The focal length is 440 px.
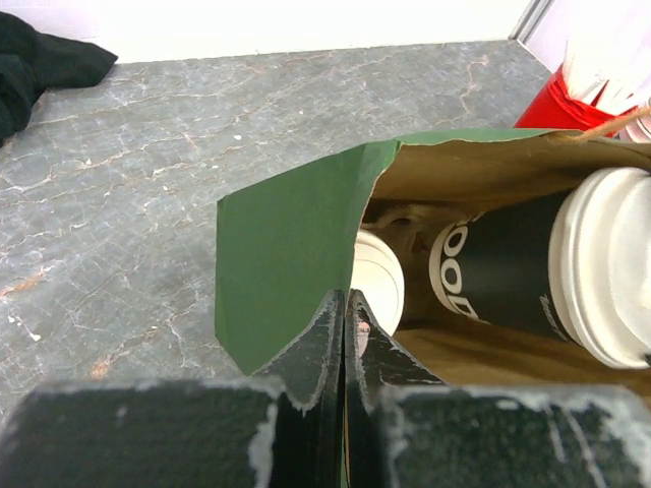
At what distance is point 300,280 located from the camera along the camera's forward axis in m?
0.176

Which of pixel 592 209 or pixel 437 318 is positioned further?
pixel 437 318

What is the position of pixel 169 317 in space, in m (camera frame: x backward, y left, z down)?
(-0.386, 0.134, 0.064)

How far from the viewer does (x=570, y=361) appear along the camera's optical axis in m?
0.230

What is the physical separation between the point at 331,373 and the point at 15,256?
1.318ft

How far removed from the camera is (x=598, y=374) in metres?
0.217

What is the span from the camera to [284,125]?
21.80 inches

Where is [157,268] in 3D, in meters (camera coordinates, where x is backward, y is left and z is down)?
(-0.409, 0.153, 0.023)

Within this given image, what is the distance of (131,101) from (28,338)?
290mm

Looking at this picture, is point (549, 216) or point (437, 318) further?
point (437, 318)

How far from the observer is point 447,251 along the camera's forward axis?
0.257 m

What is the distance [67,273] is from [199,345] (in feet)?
0.425

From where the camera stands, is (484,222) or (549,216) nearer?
(549,216)

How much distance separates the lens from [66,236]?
0.407 m

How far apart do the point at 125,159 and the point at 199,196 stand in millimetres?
88

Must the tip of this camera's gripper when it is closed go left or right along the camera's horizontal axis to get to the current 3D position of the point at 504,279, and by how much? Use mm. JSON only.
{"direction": "right", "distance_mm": 80}

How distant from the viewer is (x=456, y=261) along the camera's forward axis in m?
0.245

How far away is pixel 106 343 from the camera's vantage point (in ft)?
1.190

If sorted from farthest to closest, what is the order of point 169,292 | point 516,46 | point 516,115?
1. point 516,46
2. point 516,115
3. point 169,292

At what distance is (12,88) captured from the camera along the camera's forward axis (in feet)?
1.418

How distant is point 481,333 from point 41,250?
37.0cm

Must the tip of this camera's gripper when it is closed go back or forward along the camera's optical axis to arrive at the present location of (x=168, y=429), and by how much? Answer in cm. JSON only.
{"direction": "back", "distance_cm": 11.7}

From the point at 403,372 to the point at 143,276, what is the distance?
367 millimetres

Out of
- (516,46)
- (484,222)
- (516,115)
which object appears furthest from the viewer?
(516,46)

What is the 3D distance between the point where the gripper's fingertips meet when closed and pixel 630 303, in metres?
0.118

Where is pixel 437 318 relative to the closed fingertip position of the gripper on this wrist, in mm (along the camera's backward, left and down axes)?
(-159, -73, 34)

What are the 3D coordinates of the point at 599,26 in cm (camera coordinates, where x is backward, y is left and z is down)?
(-46.2, -30.1, -23.8)
